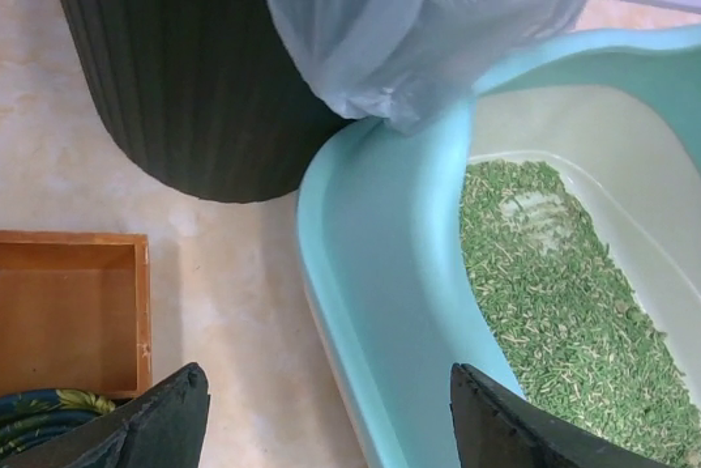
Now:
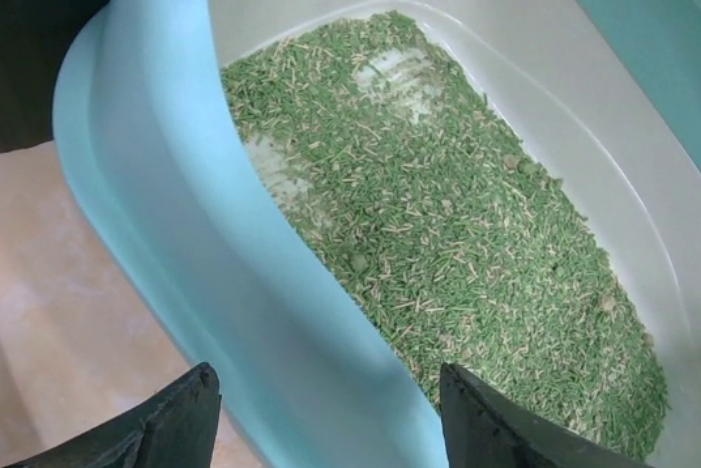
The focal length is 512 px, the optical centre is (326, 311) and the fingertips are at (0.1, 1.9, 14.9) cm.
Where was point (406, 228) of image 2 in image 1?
[523, 340]
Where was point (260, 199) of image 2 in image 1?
[456, 276]
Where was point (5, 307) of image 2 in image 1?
[194, 319]
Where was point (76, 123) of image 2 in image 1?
[314, 198]
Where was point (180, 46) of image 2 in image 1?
[443, 168]
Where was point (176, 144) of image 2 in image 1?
[415, 229]
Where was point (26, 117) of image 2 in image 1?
[257, 182]
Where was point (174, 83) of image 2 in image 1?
[430, 189]
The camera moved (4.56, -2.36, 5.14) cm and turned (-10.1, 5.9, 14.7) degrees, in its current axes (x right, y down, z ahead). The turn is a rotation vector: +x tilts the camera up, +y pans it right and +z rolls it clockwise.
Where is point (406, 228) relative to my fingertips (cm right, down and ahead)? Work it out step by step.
In image 1: (523, 340)
Lens distortion: small
With the camera's turn undone = (523, 340) rotated by (10.1, -5.9, -14.7) degrees = (457, 207)
Shift in x = 457 − 406 = 51 px
Pixels from centre = 457 − 326 = 131 px
Depth = (focal length × move right − pixels from centre × move ahead) ÷ shift = (512 × 4.56 − 131 × 5.14) ÷ 51 = (2334.72 − 673.34) ÷ 51 = 1661.38 ÷ 51 = 32.6 cm
Right of the camera = (x − centre x) × depth ÷ focal length = (406 − 326) × 32.6 ÷ 512 = 5.1 cm
Down from the camera = (y − centre y) × depth ÷ focal length = (228 − 311) × 32.6 ÷ 512 = -5.3 cm
From the fingertips = (right, down, depth) − fingertips = (5.1, -5.3, 32.6) − (0.1, 1.9, 14.9) = (5.0, -7.2, 17.7) cm
Between the fingers? no
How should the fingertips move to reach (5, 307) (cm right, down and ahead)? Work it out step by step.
In image 1: (194, 319)
Lens distortion: small
With the camera's turn undone = (194, 319) rotated by (10.1, -5.9, -14.7) degrees = (130, 270)
Shift in x = 130 − 5 = 125 px
Pixels from centre = 130 − 326 = -196 px
Depth = (focal length × move right − pixels from centre × move ahead) ÷ shift = (512 × 4.56 − (-196) × 5.14) ÷ 125 = (2334.72 − (-1007.44)) ÷ 125 = 3342.16 ÷ 125 = 26.7 cm
Right of the camera ≈ -16.9 cm
Down from the camera ≈ -0.2 cm
From the fingertips = (right, down, depth) − fingertips = (-16.9, -0.2, 26.7) − (0.1, 1.9, 14.9) = (-17.0, -2.1, 11.8) cm
Between the fingers? no
